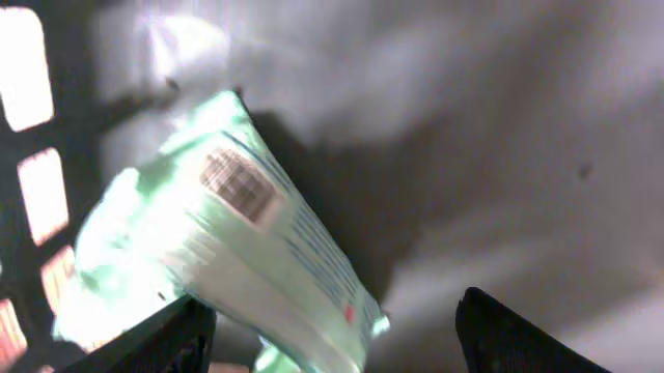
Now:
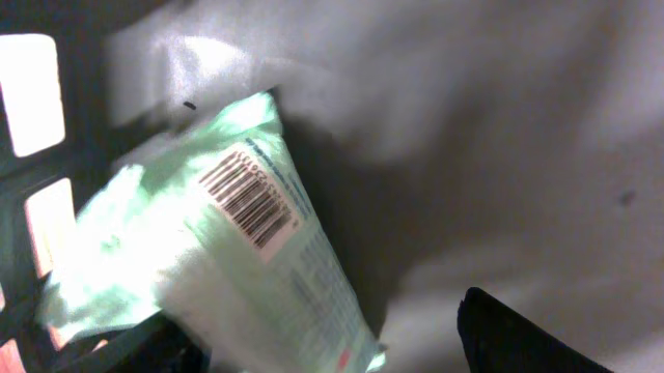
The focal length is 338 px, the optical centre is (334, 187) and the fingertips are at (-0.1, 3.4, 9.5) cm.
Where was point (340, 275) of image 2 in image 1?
[329, 241]
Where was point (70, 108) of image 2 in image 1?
[57, 87]
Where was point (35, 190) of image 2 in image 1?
[28, 159]
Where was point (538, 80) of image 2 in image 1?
[500, 60]
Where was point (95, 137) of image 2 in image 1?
[84, 113]
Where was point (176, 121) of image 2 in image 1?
[160, 99]
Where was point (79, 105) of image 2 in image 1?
[66, 84]
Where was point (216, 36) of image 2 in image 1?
[196, 16]
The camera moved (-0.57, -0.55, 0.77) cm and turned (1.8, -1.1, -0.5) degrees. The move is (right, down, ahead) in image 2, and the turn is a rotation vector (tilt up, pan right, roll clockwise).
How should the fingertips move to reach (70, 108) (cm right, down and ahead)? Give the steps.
Match in image 1: (57, 87)
Lens distortion: small, but the shift is too small to rely on once the turn is undone
Estimated depth ≈ 8.8 cm
Right of the camera ≈ -7.0 cm
Down from the camera ≈ -2.1 cm
Offset = (right, down, depth) − fingertips = (-7.0, -2.1, 8.8) − (-0.1, 3.4, 9.5) = (-6.9, -5.5, -0.7) cm
Between the fingers? no
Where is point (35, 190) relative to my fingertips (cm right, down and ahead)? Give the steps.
Match in image 1: (28, 159)
Lens distortion: small
Without the rotation = (28, 159) rotated by (-1.8, 1.1, 0.5) degrees = (40, 167)
Shift in y = 167 − 190 = -23 px
Pixels from centre = 167 − 187 = -20 px
Depth = (focal length × move down − pixels from centre × move ahead) / shift = (338 × (-0.55) − (-20) × 0.77) / (-23) = (-185.9 − (-15.4)) / (-23) = -170.5 / (-23) = 7.4 cm
Right of the camera = (x − centre x) × depth / focal length = (35 − 334) × 7.4 / 338 = -6.5 cm
Down from the camera = (y − centre y) × depth / focal length = (190 − 187) × 7.4 / 338 = 0.1 cm
Offset = (right, down, depth) − fingertips = (-6.5, 0.1, 7.4) − (-0.1, 3.4, 9.5) = (-6.4, -3.3, -2.1) cm
Between the fingers? no
